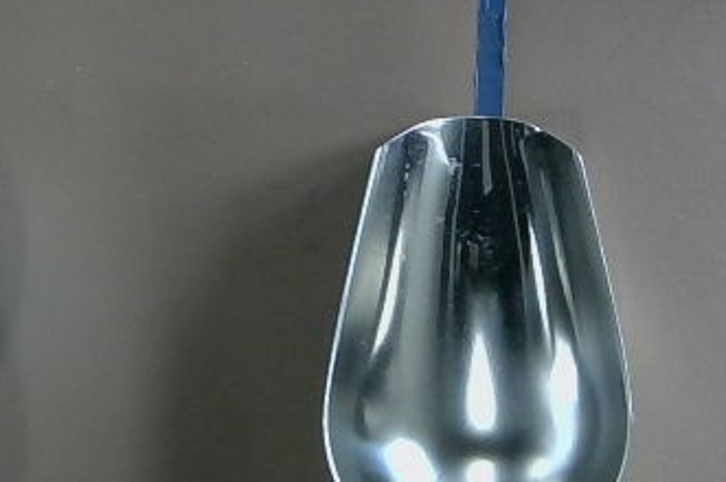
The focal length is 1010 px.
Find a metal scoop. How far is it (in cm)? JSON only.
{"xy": [477, 406], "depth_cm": 33.7}
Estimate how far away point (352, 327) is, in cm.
34.4
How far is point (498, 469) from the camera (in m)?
0.334
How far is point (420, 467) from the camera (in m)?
0.335
